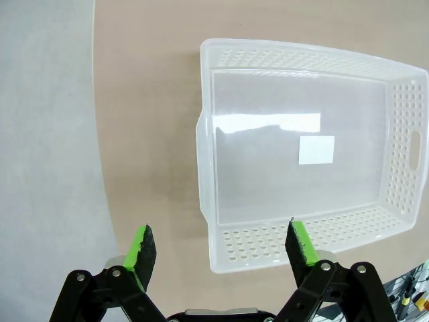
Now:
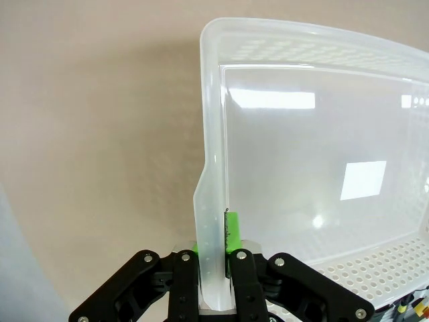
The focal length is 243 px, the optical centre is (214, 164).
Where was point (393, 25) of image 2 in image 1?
[402, 58]
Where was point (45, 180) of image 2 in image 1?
[165, 149]
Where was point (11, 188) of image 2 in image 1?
[113, 158]
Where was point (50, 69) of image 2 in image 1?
[191, 55]
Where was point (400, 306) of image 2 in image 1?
[404, 299]
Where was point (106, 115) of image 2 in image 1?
[239, 98]
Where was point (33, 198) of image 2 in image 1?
[142, 167]
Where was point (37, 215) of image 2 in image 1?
[140, 184]
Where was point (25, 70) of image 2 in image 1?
[163, 50]
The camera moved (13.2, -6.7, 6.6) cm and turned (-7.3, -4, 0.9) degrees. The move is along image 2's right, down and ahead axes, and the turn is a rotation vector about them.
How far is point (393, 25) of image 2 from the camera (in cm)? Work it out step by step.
Match in image 1: (402, 58)
Lens distortion: too large to triangulate
Depth ≈ 15.6 cm
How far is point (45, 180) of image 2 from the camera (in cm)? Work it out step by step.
Match in image 1: (165, 149)
Lens distortion: too large to triangulate
Depth ≈ 20.3 cm
